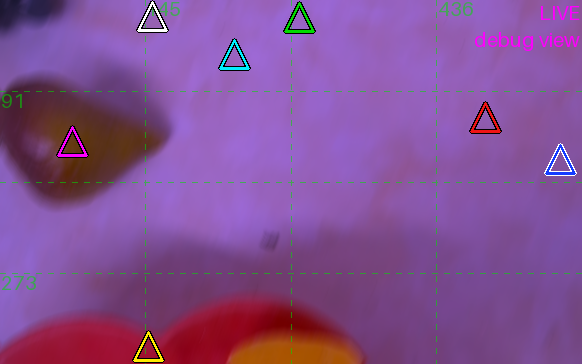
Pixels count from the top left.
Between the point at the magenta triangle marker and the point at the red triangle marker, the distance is 7.6 inches.
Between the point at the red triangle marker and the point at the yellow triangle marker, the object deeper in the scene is the point at the red triangle marker.
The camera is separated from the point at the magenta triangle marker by 7.2 inches.
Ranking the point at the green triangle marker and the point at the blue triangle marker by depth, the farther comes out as the point at the green triangle marker.
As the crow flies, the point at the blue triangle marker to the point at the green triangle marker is 6.0 inches.
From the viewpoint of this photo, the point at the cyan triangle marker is 9.3 inches away.
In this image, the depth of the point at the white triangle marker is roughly 9.7 inches.
